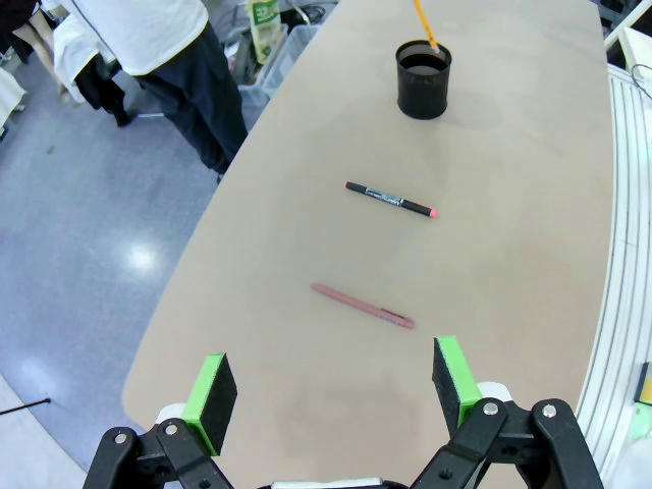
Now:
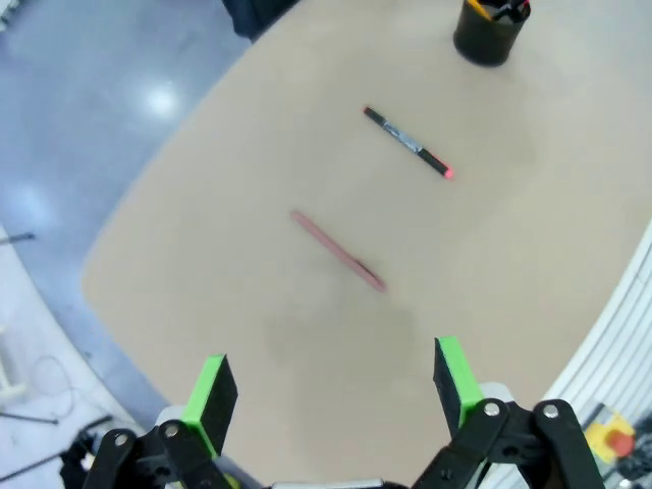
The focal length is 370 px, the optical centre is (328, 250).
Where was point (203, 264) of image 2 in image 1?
[241, 355]
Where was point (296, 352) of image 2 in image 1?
[351, 408]
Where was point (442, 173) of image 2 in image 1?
[427, 215]
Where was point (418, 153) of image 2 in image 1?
[401, 205]
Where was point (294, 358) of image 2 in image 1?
[351, 414]
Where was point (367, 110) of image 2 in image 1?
[348, 184]
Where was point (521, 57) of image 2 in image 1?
[457, 100]
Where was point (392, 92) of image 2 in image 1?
[364, 163]
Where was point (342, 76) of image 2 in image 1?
[319, 163]
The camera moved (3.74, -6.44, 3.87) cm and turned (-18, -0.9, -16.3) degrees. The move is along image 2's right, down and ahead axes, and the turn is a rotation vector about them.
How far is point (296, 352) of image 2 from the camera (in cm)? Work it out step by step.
Same point in image 1: (351, 408)
Lens distortion: too large to triangulate
Depth ≈ 42.3 cm
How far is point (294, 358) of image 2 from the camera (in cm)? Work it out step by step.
Same point in image 1: (351, 414)
Lens distortion: too large to triangulate
Depth ≈ 42.3 cm
